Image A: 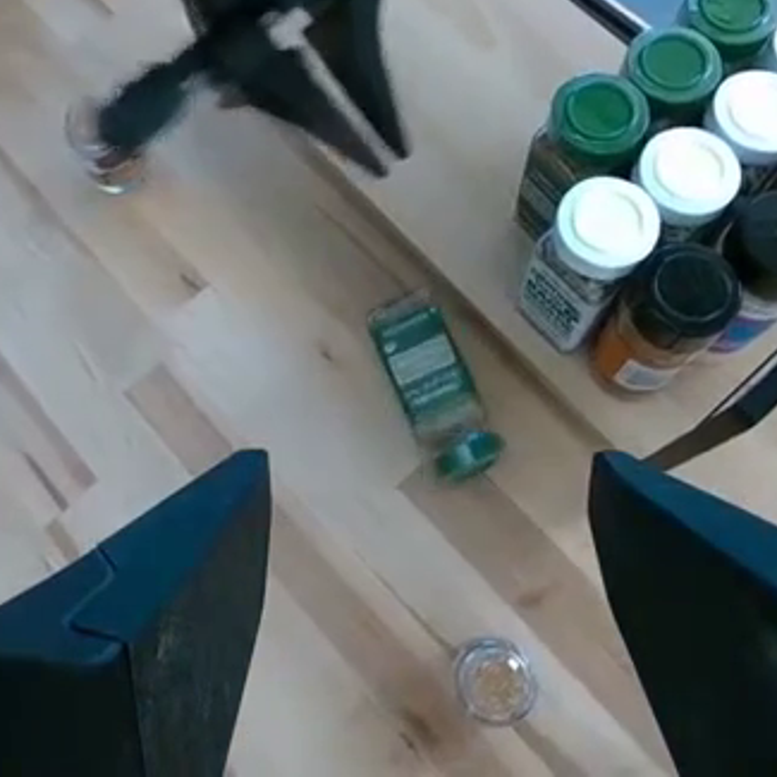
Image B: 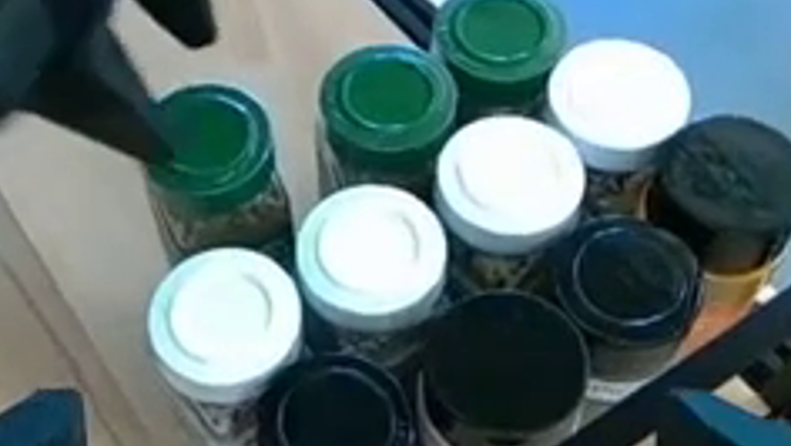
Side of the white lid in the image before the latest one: right.
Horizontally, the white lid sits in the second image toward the left.
